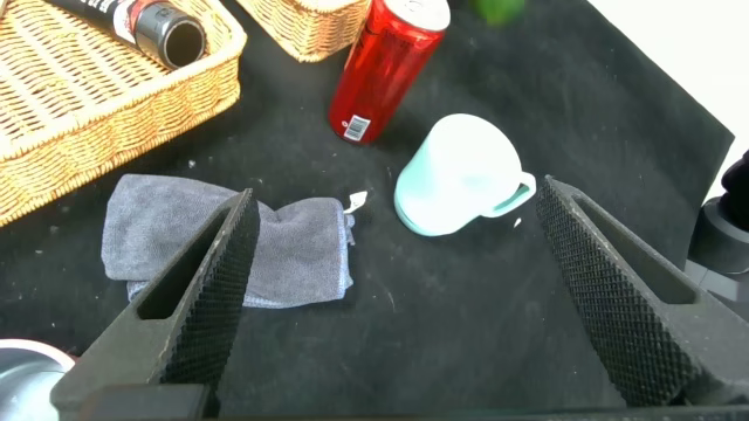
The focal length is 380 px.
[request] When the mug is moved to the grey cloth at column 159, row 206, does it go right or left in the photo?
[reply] Left
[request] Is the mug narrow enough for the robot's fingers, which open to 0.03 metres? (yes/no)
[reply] No
